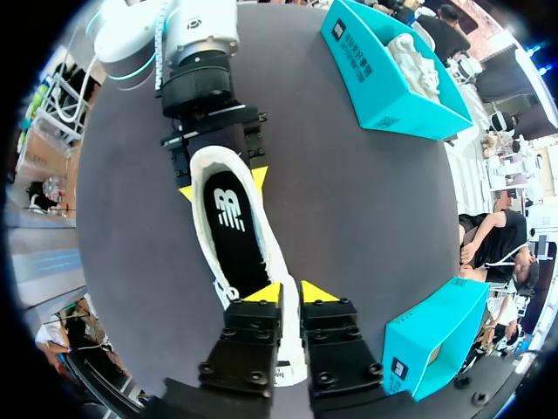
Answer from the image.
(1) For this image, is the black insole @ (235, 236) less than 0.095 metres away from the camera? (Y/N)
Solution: N.
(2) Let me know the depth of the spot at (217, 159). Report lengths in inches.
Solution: About 6.1 inches.
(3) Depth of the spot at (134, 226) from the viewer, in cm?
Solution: About 22.2 centimetres.
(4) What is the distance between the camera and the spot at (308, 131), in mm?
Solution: About 289 millimetres.
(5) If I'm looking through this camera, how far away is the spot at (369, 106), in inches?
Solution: About 10.6 inches.
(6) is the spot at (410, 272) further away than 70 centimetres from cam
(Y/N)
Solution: N.
